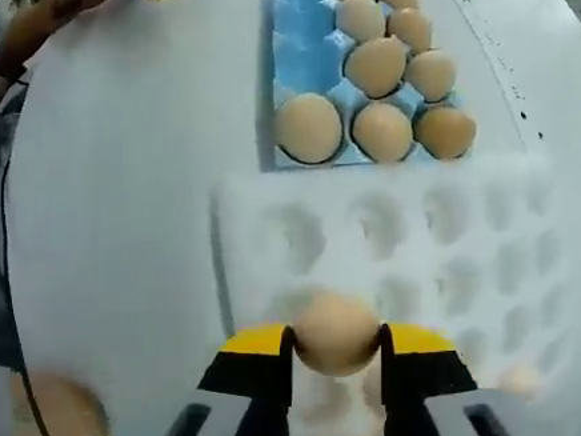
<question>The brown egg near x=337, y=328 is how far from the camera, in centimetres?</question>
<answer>Looks like 9.9 cm.</answer>
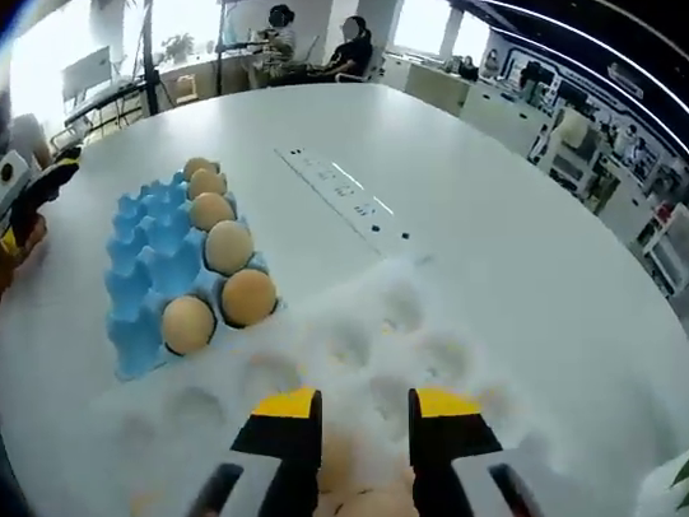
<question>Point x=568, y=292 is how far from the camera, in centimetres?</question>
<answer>Looks like 26.4 cm.</answer>
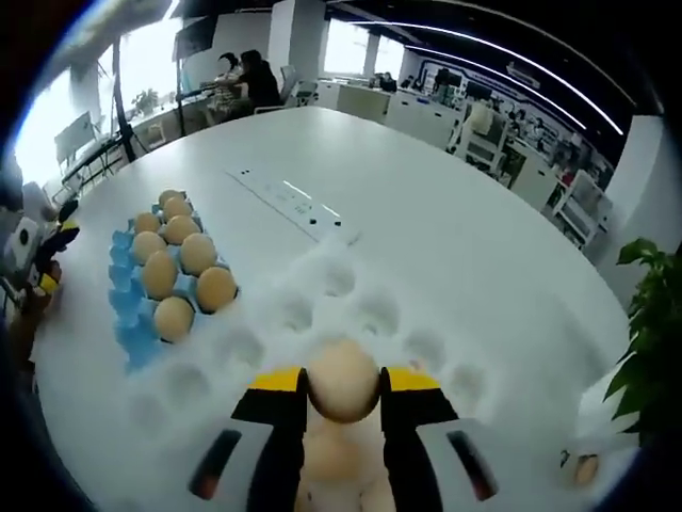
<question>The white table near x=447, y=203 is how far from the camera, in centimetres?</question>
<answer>Looks like 39.1 cm.</answer>
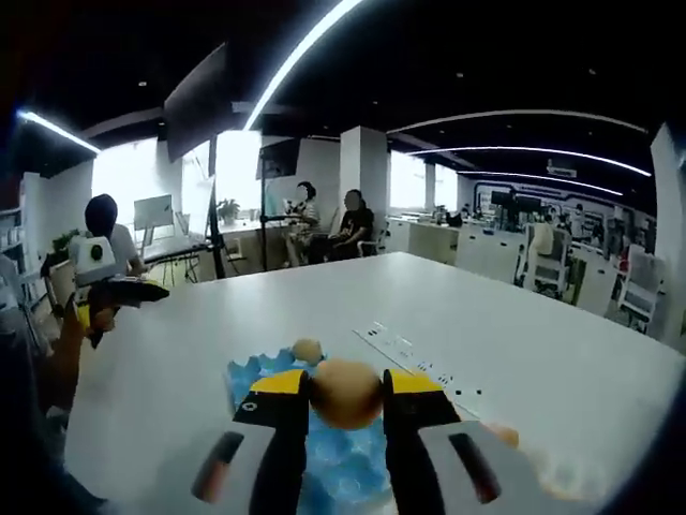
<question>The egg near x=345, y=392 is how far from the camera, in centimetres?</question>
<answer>Looks like 9.7 cm.</answer>
